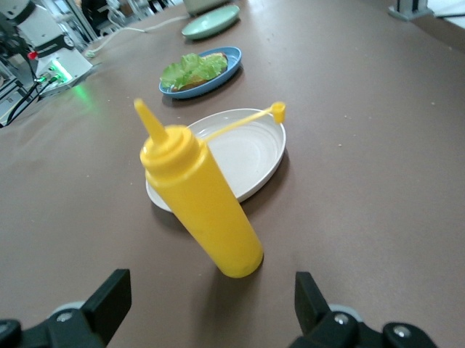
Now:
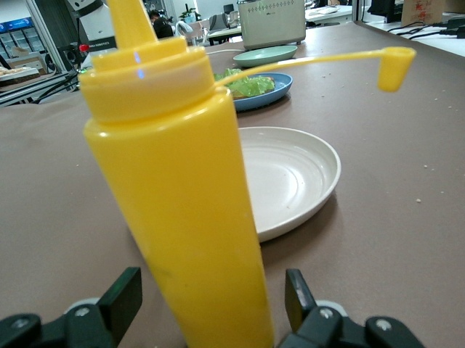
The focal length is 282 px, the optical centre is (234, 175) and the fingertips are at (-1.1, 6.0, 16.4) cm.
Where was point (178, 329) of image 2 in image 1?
[211, 260]
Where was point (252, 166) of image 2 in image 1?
[226, 144]
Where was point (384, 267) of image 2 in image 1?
[321, 196]
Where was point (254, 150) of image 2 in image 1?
[225, 130]
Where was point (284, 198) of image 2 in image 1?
[253, 165]
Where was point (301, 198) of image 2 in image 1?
[265, 162]
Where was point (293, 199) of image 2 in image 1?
[260, 164]
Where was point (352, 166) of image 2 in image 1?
[296, 126]
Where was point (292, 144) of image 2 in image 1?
[251, 121]
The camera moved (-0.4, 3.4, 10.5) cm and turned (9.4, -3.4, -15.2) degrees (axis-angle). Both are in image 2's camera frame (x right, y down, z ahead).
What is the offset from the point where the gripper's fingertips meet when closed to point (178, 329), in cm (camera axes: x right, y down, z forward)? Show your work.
Same point in image 1: (211, 260)
Lens distortion: small
Without the rotation = (211, 260) rotated by (-9.4, 3.4, 15.2) degrees = (198, 305)
Disparity in y = 305 − 329 = -24 px
Pixels from centre = 305 − 175 = 130 px
Depth = (focal length × move down − pixels from centre × move ahead) / disparity = (282 × 3.4 − 130 × 10.5) / (-24) = (958.8 − 1365) / (-24) = -406.2 / (-24) = 16.9 cm
Right of the camera ≈ -3.3 cm
Down from the camera ≈ 9.4 cm
Offset = (right, down, depth) − fingertips = (-3.3, 9.4, 16.9) − (-1.1, 6.0, 16.4) = (-2.2, 3.4, 0.5) cm
Is that point where the fingertips would close? no
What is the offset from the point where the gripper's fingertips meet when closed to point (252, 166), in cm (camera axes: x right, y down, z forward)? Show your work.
Same point in image 1: (226, 144)
Lens distortion: small
Without the rotation = (226, 144) rotated by (-9.4, 3.4, 15.2) degrees = (245, 191)
Disparity in y = 191 − 166 = 25 px
Pixels from centre = 191 − 175 = 16 px
Depth = (focal length × move down − pixels from centre × move ahead) / disparity = (282 × 3.4 − 16 × 10.5) / 25 = (958.8 − 168) / 25 = 790.8 / 25 = 31.6 cm
Right of the camera = (x − centre x) × depth / focal length = (252 − 234) × 31.6 / 282 = 2.0 cm
Down from the camera = (y − centre y) × depth / focal length = (166 − 175) × 31.6 / 282 = -1.0 cm
Offset = (right, down, depth) − fingertips = (2.0, -1.0, 31.6) − (-1.1, 6.0, 16.4) = (3.1, -7.0, 15.2) cm
Is that point where the fingertips would close? no
